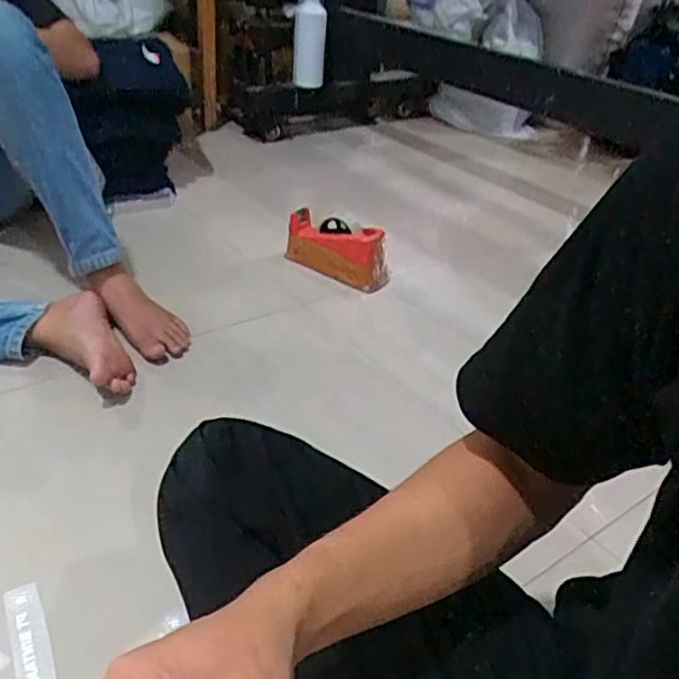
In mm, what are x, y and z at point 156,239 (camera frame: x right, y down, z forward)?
(-377, -204, 1364)

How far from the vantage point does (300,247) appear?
120.0 cm

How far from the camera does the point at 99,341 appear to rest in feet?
3.03

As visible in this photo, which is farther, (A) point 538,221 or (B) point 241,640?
(A) point 538,221

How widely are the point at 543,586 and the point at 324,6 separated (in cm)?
136.7

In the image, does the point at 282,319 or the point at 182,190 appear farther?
the point at 182,190

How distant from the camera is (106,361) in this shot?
89.2 centimetres

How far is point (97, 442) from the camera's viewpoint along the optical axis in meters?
0.85

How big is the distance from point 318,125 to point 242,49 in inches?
11.54

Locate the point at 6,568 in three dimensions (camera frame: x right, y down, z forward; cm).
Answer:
(-32.7, 22.5, 65.2)

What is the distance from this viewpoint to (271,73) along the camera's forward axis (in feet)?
6.09

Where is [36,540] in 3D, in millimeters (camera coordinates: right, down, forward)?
(-316, 210, 691)

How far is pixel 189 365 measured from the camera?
38.46 inches

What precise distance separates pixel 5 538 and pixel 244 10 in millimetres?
1429

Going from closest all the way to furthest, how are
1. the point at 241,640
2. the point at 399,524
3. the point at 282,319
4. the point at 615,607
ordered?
the point at 241,640 < the point at 399,524 < the point at 615,607 < the point at 282,319

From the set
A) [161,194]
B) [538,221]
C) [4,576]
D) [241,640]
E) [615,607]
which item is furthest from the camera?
[538,221]

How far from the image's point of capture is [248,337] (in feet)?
3.42

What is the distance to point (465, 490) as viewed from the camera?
43.5 centimetres

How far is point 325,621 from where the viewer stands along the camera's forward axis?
361 millimetres

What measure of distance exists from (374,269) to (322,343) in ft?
0.61

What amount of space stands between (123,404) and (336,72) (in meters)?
1.17

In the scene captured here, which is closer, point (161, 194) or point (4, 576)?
point (4, 576)

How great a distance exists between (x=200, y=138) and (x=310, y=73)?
1.071 feet
